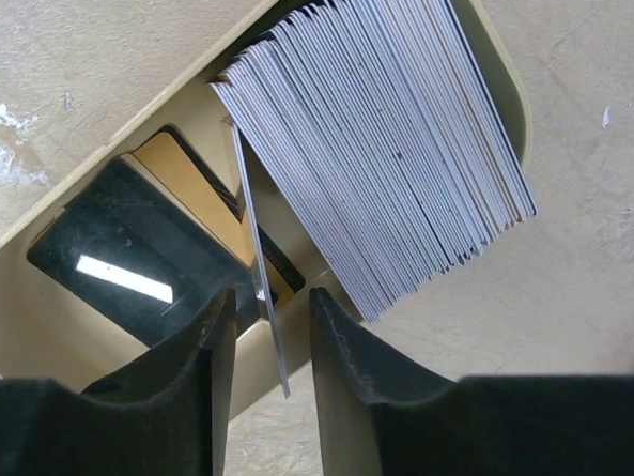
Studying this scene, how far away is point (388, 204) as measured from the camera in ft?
0.442

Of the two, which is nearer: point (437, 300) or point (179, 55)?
point (179, 55)

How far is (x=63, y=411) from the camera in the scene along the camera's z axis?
1.42 inches

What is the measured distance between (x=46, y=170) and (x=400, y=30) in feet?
0.430

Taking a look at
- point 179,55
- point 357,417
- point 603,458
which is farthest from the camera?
point 179,55

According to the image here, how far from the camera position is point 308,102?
12.1cm

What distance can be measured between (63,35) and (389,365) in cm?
15.0

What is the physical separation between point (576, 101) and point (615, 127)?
2.4cm

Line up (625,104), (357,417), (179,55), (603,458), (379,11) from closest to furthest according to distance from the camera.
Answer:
(603,458), (357,417), (379,11), (179,55), (625,104)

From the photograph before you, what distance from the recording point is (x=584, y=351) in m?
0.255

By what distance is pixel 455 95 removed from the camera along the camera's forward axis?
0.419 ft

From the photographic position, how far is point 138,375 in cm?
7.6

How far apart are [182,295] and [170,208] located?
1.47 inches

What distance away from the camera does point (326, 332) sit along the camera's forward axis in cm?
10.7

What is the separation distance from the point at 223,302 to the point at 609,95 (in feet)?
0.608

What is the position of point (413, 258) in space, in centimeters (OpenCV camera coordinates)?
(2.8, 0.6, 14.1)

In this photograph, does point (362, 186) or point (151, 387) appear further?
point (362, 186)

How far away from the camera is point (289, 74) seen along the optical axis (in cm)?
11.8

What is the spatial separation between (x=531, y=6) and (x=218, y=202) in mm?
141

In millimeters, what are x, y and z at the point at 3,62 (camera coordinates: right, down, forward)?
(-106, -60, 149)

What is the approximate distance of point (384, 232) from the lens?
0.450 ft

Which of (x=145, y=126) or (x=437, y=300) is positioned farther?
(x=437, y=300)

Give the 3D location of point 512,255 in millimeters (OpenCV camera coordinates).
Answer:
(90, 8, 223)
